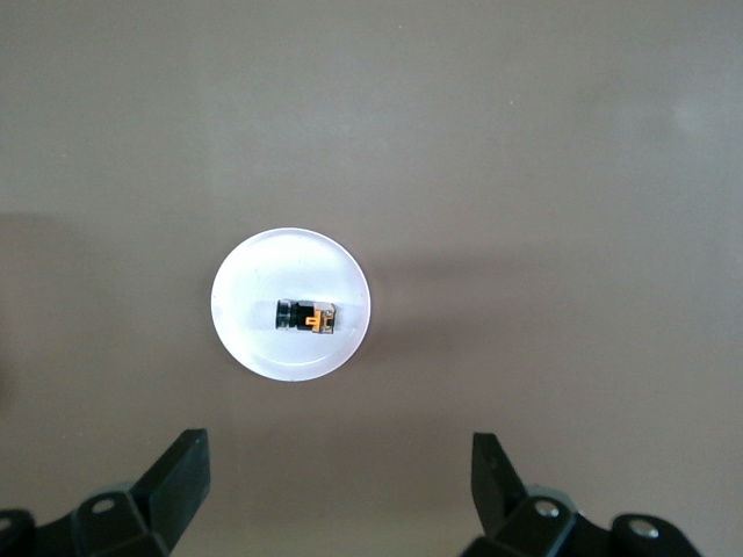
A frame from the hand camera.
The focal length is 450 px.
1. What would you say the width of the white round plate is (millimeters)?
184 mm.
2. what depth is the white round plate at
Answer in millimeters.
529 mm.
